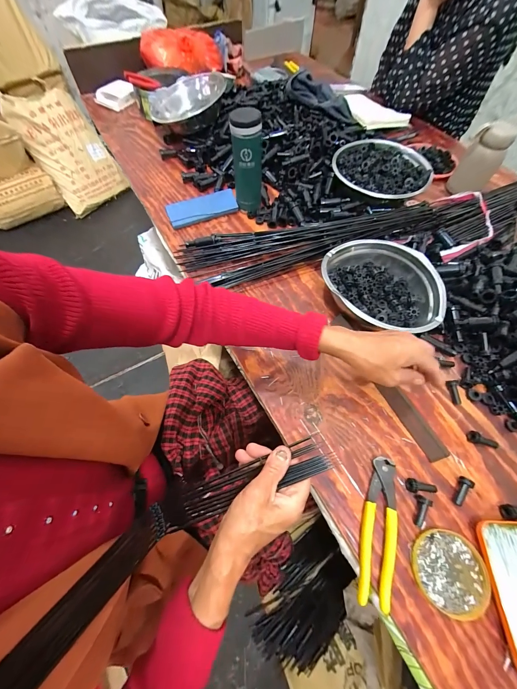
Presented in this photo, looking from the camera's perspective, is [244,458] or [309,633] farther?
[309,633]

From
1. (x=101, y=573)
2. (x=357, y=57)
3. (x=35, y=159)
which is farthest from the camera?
(x=35, y=159)

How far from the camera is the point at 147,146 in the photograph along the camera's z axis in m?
0.84

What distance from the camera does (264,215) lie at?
63.6 centimetres

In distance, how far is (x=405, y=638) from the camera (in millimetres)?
306

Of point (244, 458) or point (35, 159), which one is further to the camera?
point (35, 159)

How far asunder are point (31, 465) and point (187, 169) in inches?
32.77

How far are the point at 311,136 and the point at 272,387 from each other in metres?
0.67

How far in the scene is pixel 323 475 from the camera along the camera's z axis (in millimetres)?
375

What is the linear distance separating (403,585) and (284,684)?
33.56 inches

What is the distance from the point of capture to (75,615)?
18.6 centimetres

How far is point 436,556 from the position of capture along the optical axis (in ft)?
1.10

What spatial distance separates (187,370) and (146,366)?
2.656ft

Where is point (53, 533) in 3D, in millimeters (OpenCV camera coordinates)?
(-147, 135, 191)

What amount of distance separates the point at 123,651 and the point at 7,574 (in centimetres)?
29.5

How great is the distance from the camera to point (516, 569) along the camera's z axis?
0.33 meters

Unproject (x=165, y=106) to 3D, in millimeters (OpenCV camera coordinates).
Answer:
(-281, -716, 804)

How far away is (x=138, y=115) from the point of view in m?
0.93

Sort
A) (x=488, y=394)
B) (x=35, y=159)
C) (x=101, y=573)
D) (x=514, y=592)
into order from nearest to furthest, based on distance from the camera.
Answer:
1. (x=101, y=573)
2. (x=514, y=592)
3. (x=488, y=394)
4. (x=35, y=159)

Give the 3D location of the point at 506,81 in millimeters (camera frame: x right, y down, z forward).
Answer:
(1082, -1147, 1163)

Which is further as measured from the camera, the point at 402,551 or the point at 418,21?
the point at 418,21

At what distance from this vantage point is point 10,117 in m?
1.77

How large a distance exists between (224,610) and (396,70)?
4.246 feet
